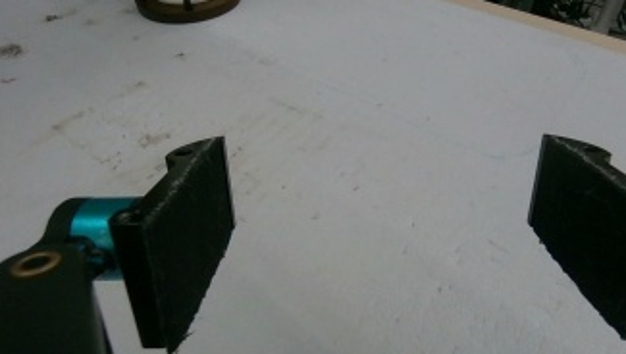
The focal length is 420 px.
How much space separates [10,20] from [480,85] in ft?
1.51

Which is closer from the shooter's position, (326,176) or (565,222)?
(565,222)

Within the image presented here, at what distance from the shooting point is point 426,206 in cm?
24.2

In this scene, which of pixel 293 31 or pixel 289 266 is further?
pixel 293 31

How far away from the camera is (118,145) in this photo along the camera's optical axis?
299 mm

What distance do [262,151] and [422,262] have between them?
5.14 inches

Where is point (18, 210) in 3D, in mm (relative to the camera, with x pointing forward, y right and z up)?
(262, -173, -20)

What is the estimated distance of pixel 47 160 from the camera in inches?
11.52

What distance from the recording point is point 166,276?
0.08m

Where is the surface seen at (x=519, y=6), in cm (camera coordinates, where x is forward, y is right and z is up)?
(154.4, 78.9, 65.4)

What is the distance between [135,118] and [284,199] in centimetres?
14.3

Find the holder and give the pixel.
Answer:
[183,0]

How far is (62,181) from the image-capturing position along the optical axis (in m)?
0.28

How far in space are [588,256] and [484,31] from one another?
0.36m

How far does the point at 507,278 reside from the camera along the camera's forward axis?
0.21 m

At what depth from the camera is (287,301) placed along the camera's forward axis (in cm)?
20.6

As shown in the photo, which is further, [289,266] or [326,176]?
[326,176]

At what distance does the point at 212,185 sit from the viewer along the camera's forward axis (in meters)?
0.10
